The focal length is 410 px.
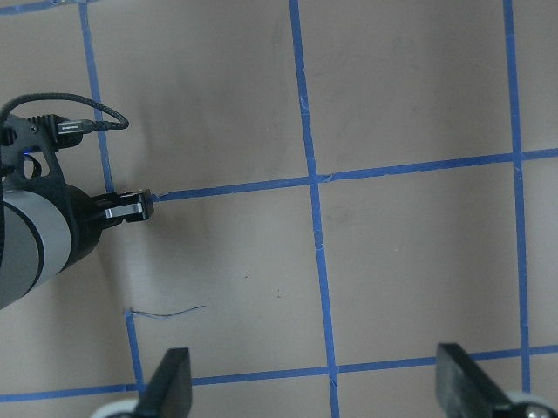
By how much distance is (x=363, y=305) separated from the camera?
0.496 m

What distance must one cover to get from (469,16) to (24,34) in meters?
0.512

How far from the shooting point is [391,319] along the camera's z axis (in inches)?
19.57

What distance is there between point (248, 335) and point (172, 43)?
0.362 m

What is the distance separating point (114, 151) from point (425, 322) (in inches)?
16.93

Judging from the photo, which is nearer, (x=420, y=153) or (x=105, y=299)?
(x=420, y=153)

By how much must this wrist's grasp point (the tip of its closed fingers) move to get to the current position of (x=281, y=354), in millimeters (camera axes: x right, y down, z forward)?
(-11, 125, 347)

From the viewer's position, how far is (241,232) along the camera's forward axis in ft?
1.610

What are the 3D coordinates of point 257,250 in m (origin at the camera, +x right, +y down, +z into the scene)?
(-0.028, 0.050, 0.493)

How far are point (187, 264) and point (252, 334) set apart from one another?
11.9 cm

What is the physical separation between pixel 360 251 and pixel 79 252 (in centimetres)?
30.4

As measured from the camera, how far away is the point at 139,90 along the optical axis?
0.475 m

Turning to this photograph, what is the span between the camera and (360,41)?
0.460 m

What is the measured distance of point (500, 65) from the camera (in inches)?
18.03

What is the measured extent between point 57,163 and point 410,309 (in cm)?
41.1

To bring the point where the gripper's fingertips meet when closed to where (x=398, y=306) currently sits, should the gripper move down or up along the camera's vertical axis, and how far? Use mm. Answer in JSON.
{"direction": "down", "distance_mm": 62}

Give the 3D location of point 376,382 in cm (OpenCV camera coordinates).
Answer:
(11.9, 21.8, 50.7)

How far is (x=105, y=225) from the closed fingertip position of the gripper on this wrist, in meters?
0.286

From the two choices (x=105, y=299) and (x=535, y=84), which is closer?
(x=535, y=84)

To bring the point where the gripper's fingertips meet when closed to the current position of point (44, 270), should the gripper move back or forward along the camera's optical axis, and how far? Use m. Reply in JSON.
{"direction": "forward", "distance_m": 0.131}

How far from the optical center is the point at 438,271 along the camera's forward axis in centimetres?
48.8

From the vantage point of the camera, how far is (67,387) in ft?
1.713

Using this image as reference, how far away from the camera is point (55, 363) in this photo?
1.701 ft

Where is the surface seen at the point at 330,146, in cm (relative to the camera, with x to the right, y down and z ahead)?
(5.9, -7.3, 47.5)
